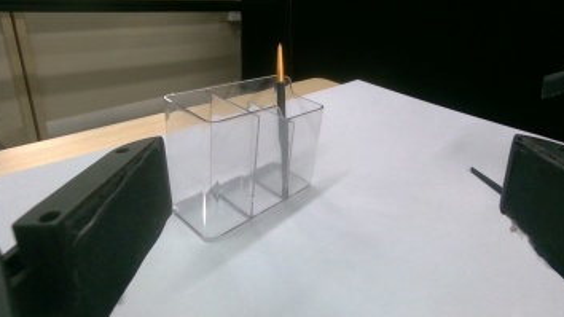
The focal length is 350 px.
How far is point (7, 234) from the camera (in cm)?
24.6
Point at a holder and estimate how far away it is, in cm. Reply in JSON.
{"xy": [242, 155], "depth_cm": 25.3}
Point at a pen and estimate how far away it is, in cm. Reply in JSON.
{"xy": [281, 126], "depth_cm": 27.5}
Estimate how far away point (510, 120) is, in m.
1.154
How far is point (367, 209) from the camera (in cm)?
32.4
